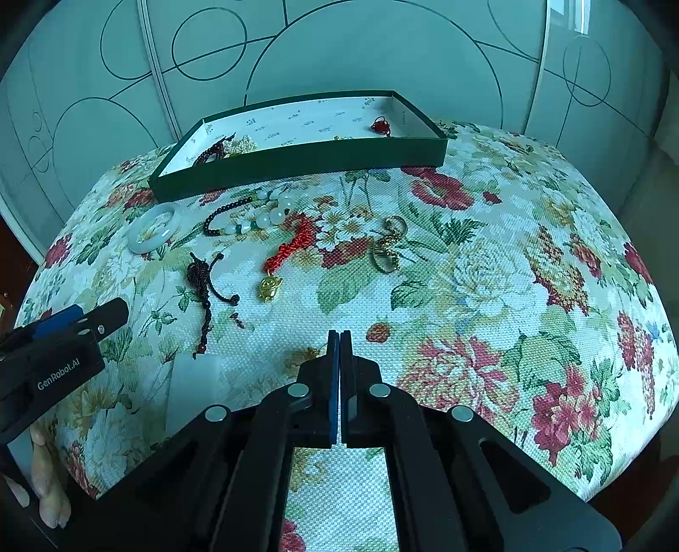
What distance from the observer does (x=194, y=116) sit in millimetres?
384

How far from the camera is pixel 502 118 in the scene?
374 mm

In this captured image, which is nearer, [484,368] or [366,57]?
[484,368]

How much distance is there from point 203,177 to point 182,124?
1.017 ft

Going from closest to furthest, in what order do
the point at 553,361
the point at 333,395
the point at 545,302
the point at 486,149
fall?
the point at 333,395 < the point at 553,361 < the point at 545,302 < the point at 486,149

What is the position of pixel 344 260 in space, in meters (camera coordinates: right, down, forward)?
(0.003, -0.009, 0.182)

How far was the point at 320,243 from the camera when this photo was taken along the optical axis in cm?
19.3

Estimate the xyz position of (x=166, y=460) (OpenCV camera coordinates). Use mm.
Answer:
(-45, 48, 43)

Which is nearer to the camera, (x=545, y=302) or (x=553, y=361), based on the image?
(x=553, y=361)

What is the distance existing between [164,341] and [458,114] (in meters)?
0.539

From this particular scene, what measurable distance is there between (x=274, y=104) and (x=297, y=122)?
60 mm

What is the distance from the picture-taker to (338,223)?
0.206m

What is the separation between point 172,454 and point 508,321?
0.185 m

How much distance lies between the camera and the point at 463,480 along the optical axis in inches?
1.75

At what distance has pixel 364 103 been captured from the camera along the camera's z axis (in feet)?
1.200

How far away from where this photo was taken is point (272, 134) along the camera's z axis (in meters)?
0.329

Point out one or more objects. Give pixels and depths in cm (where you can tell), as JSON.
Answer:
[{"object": "gold keyring", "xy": [388, 251]}, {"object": "dark cord pendant", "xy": [204, 285]}, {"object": "translucent white card", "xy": [191, 391], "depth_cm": 12.4}]

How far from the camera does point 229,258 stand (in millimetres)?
190
